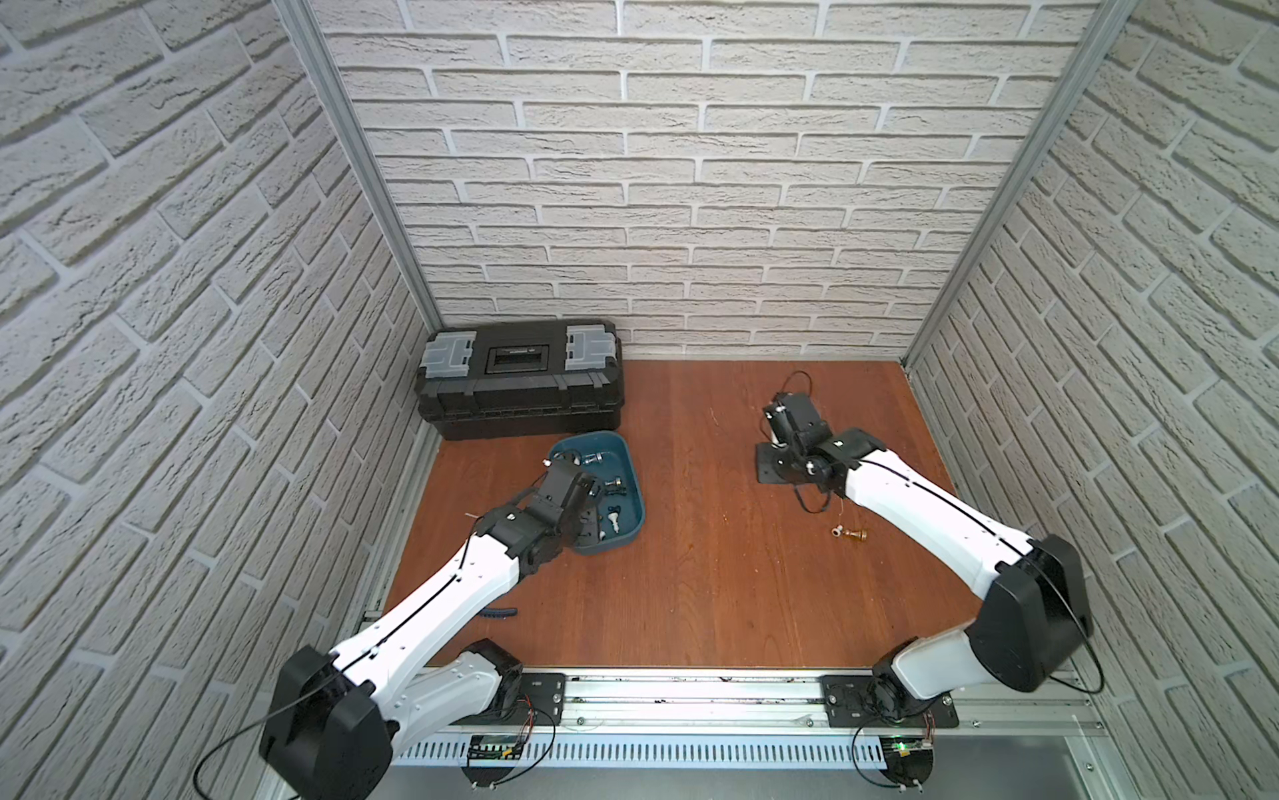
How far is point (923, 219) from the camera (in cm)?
97.9
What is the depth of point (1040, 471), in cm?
84.7
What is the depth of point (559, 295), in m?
1.133
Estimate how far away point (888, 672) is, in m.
0.661
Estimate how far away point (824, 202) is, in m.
0.956
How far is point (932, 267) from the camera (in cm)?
106.2
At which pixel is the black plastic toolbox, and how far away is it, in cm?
(512, 378), 94.8 cm
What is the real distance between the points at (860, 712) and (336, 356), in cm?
102.7
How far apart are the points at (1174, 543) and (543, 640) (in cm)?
91.5
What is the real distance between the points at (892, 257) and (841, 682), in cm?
83.9
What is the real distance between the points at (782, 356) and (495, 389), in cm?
72.7
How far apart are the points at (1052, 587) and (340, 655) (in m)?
0.623
